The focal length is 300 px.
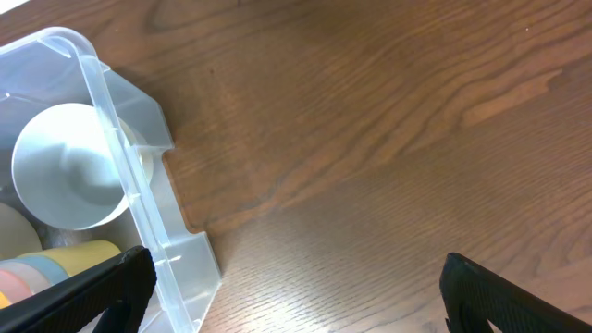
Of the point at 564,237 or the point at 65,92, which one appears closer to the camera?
the point at 65,92

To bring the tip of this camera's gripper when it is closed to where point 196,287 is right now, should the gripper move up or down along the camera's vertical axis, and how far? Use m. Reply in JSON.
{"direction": "down", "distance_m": 0.076}

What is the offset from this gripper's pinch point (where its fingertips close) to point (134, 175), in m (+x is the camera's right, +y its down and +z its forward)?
(-0.116, -0.027, 0.124)

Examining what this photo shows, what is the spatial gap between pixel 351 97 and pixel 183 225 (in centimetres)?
23.9

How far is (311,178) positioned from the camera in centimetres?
33.7

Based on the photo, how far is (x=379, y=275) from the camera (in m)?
0.332

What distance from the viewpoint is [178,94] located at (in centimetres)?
34.7

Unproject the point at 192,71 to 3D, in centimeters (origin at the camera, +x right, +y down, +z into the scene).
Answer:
(-11.6, -10.8, 34.6)

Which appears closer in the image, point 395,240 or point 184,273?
point 184,273

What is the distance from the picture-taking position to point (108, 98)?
219 millimetres

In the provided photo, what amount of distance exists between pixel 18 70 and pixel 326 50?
0.281 metres

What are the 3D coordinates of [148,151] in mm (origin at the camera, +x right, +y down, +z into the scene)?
(-140, -14, 289)

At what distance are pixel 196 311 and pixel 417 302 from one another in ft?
0.771

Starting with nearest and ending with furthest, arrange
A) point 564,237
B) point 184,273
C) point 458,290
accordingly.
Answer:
point 458,290 → point 184,273 → point 564,237

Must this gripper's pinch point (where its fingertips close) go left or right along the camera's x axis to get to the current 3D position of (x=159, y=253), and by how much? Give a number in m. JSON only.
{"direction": "left", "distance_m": 0.096}

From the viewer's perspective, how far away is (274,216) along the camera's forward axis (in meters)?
0.339

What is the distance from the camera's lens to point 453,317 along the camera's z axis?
8.5cm

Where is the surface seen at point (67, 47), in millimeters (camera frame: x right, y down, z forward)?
(-172, -90, 227)

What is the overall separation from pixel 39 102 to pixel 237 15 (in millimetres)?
222

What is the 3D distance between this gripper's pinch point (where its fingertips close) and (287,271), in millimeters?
258

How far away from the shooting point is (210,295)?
314 mm

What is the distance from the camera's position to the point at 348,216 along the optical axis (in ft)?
1.098

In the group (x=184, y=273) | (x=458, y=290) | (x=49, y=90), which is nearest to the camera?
(x=458, y=290)

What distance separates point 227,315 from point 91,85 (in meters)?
0.272

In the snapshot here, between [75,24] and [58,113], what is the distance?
0.142 m

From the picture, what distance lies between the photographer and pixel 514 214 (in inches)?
12.75

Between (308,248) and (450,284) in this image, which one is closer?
(450,284)
